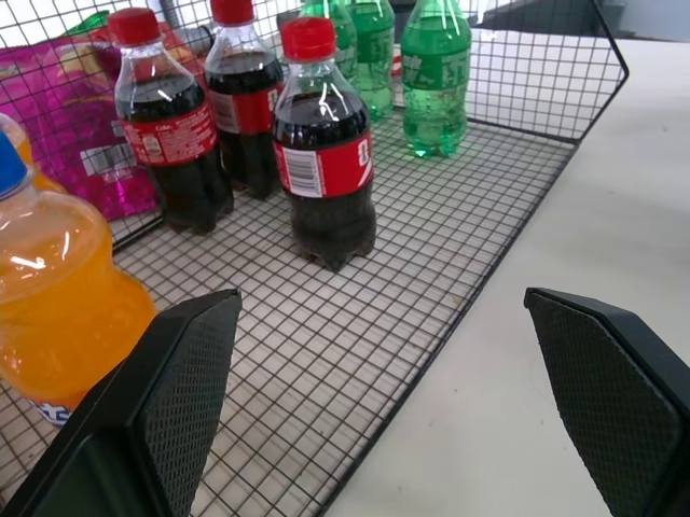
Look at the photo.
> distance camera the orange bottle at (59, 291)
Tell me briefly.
About 14.9 centimeters from the camera.
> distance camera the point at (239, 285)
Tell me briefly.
About 30.2 centimeters from the camera.
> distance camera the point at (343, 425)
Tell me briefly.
About 21.8 centimeters from the camera.
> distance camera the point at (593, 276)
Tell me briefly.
About 28.2 centimeters from the camera.
